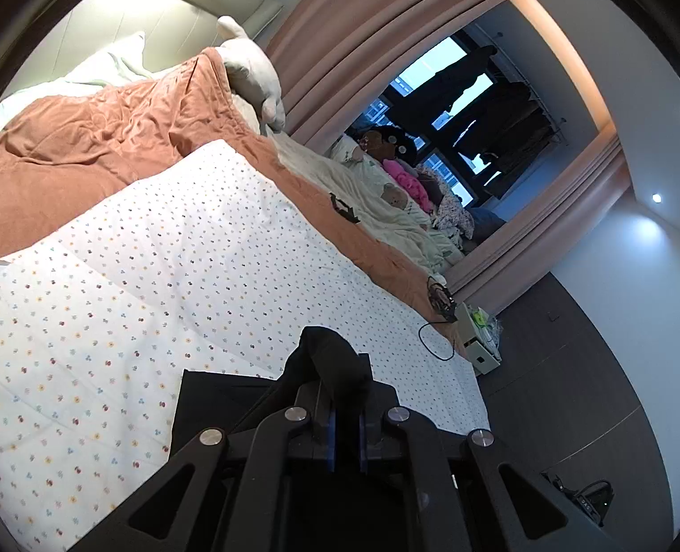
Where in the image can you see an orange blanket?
(101, 136)

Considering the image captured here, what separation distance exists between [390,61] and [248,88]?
81.8 cm

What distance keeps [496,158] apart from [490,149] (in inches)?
3.12

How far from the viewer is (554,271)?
5.406 feet

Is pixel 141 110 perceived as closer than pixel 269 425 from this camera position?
No

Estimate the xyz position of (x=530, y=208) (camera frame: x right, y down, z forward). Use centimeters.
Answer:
(120.6, -44.9, 140.1)

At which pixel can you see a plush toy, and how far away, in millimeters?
[252, 70], 679 millimeters

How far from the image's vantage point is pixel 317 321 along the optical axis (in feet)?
1.863

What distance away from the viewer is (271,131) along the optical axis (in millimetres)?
1011

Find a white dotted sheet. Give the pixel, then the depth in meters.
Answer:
[176,275], 0.383 meters

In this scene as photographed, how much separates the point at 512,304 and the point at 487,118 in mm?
1442

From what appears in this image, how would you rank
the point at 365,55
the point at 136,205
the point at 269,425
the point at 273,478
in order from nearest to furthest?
the point at 273,478
the point at 269,425
the point at 136,205
the point at 365,55

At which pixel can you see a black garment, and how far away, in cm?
(212, 398), 28.8 cm

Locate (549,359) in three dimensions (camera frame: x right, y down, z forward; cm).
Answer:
(135.1, 51.8, 132.2)

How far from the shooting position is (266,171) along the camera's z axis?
2.323ft

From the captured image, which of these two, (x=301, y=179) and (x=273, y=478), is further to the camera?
(x=301, y=179)

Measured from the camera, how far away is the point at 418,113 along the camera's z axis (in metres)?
1.621

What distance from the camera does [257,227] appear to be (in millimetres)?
639

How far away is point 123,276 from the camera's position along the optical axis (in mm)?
306

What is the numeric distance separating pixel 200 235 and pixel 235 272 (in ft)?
0.350

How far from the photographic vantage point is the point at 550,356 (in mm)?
1329
